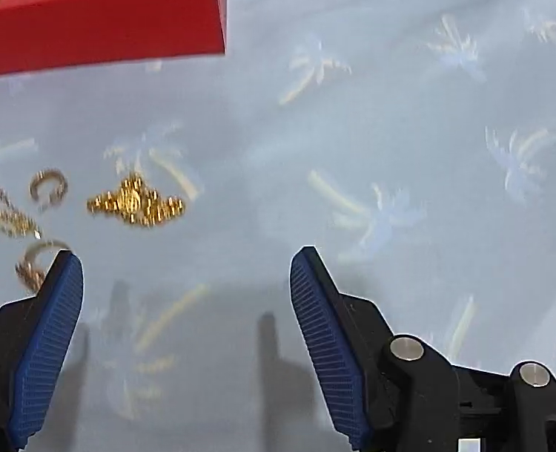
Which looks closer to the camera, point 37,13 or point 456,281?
point 456,281

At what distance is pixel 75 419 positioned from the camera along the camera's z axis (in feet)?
0.452

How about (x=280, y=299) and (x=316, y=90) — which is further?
(x=316, y=90)

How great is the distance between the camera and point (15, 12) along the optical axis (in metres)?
0.196

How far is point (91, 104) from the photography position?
0.719 ft

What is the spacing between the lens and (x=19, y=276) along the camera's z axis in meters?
0.166

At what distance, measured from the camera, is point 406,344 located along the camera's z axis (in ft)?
0.270

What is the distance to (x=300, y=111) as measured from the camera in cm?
21.3

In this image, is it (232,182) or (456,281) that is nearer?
(456,281)

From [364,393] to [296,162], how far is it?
13.5cm

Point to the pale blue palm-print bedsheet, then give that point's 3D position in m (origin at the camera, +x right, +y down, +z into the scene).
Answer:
[444, 94], at (0.087, -0.063, 0.217)

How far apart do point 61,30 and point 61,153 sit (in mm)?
73

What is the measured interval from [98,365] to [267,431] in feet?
0.207

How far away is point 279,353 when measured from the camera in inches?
6.03

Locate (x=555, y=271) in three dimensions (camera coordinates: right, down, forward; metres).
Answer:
(0.115, 0.023, 0.164)

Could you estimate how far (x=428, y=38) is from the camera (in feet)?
0.783

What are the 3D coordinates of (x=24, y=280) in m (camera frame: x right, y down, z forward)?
(-0.101, 0.026, 0.165)

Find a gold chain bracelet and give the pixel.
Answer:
(136, 205)

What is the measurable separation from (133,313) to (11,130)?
131 mm
